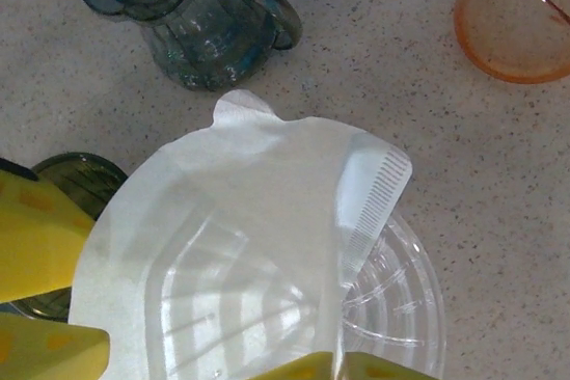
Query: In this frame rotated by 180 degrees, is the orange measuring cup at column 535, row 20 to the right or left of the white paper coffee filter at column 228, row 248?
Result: left
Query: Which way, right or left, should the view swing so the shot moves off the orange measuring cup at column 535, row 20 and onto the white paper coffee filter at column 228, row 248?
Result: left
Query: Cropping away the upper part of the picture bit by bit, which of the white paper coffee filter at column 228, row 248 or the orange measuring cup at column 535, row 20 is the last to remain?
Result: the white paper coffee filter
